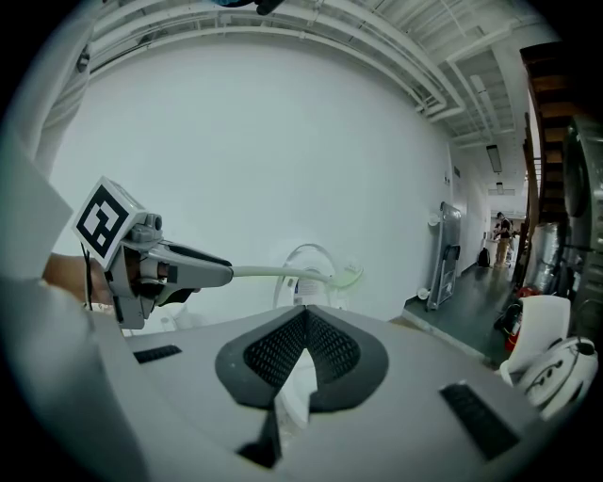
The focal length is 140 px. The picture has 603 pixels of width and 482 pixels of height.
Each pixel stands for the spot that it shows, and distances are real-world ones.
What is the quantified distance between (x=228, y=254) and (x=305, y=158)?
0.686 meters

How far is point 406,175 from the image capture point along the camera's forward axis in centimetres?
103.4

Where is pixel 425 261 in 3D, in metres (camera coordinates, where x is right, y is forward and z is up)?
(1.318, 1.262, -0.262)

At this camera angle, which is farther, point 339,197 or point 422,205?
point 422,205

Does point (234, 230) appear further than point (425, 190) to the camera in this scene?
No

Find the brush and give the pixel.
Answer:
[284, 274]

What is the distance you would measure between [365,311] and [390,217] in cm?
78.8

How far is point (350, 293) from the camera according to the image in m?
0.968

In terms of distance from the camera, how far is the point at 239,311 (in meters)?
0.739

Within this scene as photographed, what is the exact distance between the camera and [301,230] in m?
0.799

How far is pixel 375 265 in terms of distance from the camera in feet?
3.314

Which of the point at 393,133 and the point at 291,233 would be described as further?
the point at 393,133

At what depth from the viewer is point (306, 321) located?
100mm

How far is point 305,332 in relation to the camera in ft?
0.328

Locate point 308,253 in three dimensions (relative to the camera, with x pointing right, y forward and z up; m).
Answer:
(0.023, 0.769, -0.090)

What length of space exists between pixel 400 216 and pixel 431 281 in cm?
107.6

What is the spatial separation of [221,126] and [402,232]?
4.899 feet

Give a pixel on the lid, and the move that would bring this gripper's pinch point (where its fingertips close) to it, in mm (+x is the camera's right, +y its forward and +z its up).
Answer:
[306,265], offset (19, 624, -92)

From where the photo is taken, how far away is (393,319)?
1.203 m
